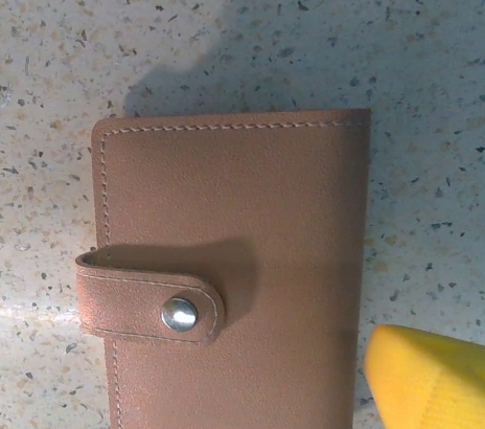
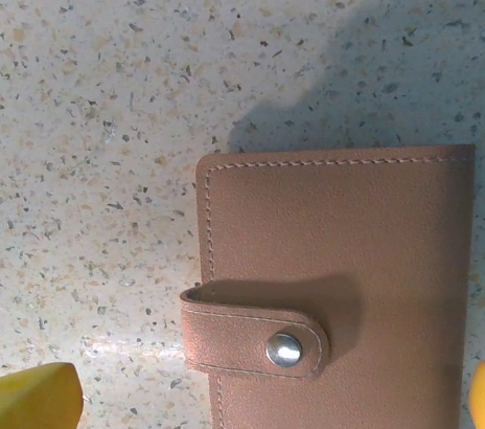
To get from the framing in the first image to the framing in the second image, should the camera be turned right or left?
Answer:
left
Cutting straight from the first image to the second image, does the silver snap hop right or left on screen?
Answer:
right
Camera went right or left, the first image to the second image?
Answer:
left
